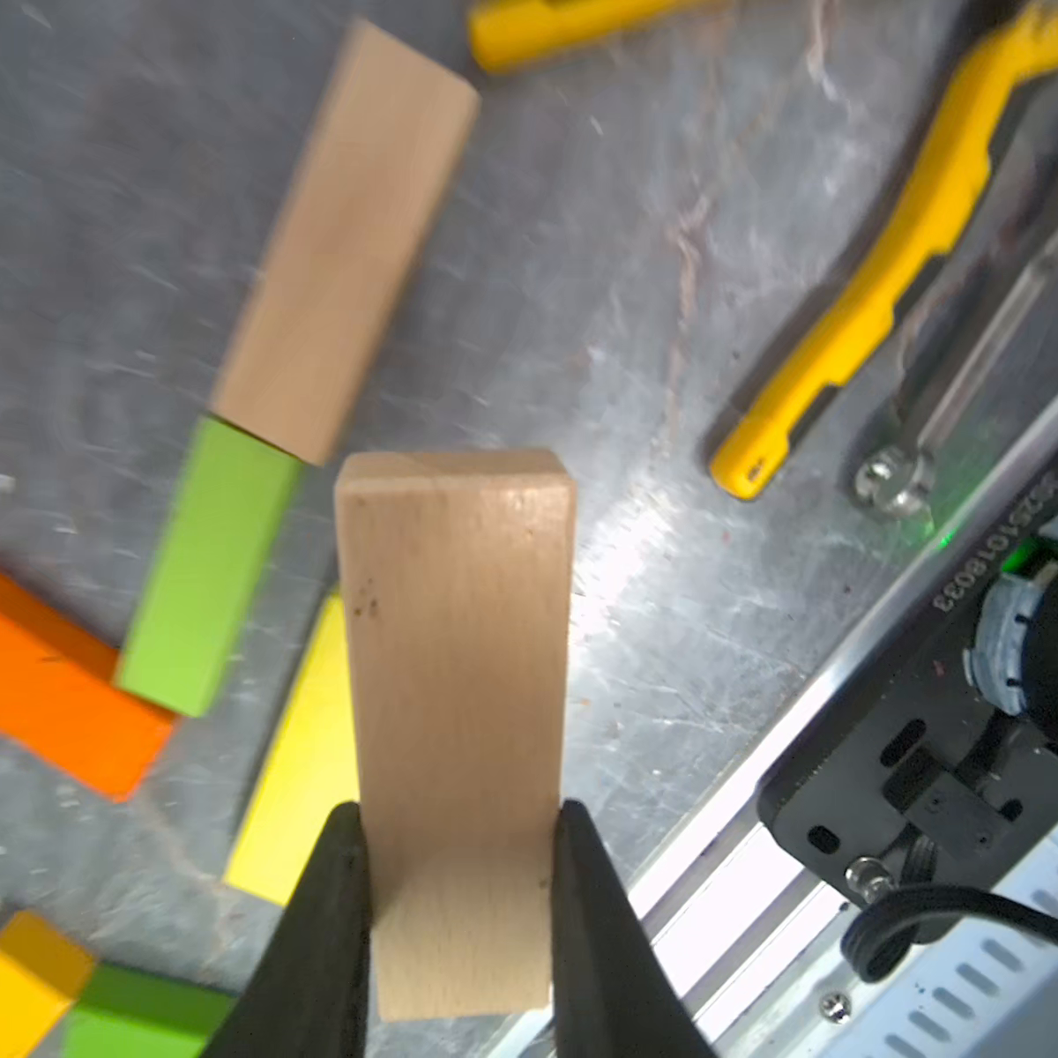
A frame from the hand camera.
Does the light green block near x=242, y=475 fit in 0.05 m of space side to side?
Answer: Yep
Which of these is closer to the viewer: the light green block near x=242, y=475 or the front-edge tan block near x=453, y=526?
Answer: front-edge tan block
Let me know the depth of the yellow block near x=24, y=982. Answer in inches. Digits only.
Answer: 7.1
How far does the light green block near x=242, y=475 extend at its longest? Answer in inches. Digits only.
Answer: 3.0
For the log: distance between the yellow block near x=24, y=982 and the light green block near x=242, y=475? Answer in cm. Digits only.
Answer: 16.5
